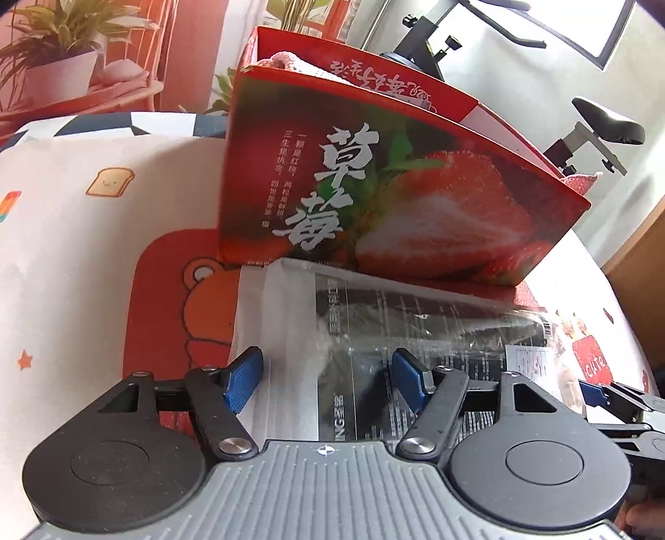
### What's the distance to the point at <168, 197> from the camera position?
22.6 centimetres

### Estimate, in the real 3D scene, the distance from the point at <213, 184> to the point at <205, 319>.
13.6 centimetres

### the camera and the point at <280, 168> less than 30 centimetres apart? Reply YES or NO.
YES

